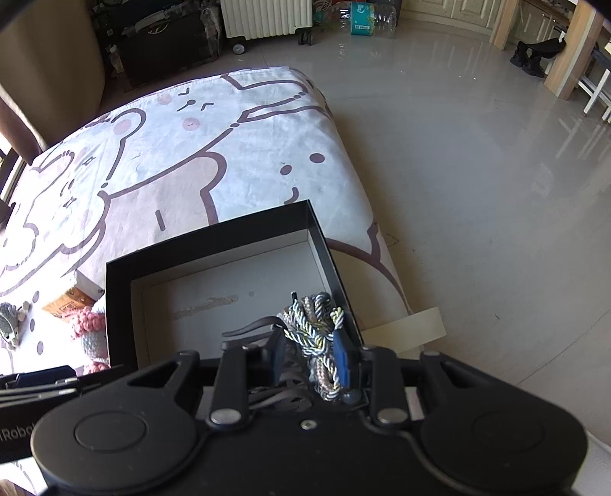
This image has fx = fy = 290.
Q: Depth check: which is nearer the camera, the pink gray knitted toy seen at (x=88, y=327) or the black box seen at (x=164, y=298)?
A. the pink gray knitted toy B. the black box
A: A.
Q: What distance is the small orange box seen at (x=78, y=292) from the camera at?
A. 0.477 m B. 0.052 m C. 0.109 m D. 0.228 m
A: D.
